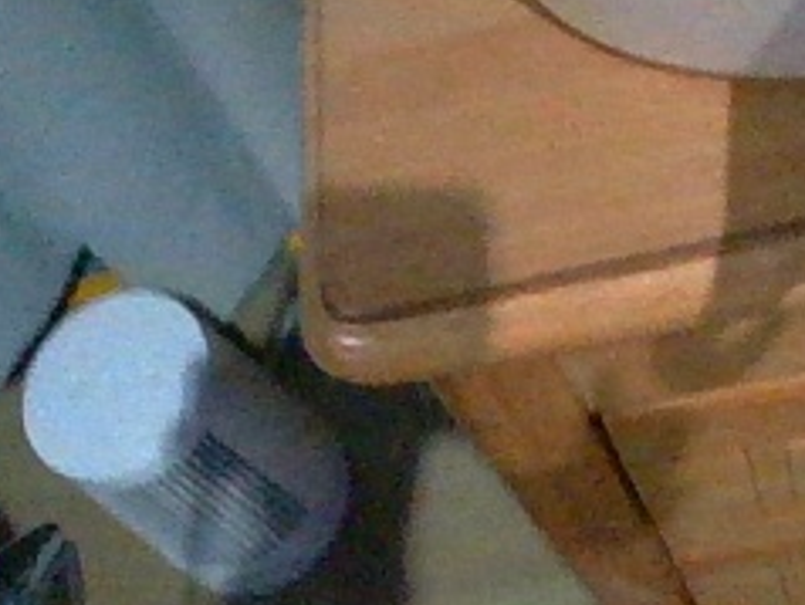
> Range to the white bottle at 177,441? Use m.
around 0.709 m
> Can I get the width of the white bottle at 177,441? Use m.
around 0.121 m
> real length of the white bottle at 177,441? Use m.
around 0.214 m
